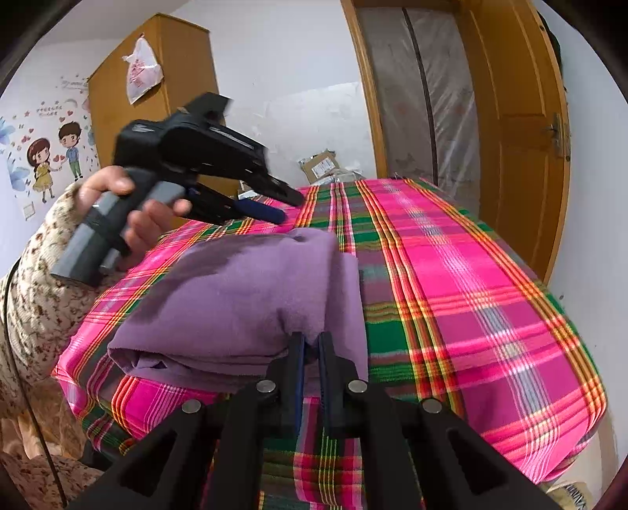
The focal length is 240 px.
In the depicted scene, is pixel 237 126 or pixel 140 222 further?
pixel 237 126

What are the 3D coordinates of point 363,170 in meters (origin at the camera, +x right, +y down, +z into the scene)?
(0.330, -0.673, 1.410)

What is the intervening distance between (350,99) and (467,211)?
4.066 ft

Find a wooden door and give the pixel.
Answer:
(522, 137)

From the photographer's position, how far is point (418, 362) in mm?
158

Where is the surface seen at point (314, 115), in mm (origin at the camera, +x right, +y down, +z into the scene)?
(14, -1009, 1281)

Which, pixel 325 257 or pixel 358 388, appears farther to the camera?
pixel 325 257

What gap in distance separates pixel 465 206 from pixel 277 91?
163.9 centimetres

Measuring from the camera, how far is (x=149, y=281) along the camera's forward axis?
0.381 meters

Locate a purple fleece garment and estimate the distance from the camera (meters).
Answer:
(243,298), 0.173 meters

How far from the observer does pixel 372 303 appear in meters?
0.225

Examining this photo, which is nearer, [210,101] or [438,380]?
[438,380]

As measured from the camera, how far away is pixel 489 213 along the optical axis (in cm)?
134.0

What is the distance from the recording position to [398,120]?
138.7 centimetres

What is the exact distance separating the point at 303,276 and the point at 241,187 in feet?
5.450

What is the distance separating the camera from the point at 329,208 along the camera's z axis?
514mm

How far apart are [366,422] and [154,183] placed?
204mm

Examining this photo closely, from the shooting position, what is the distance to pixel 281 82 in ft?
3.847

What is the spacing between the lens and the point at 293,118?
1.310 meters

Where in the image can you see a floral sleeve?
(39, 275)
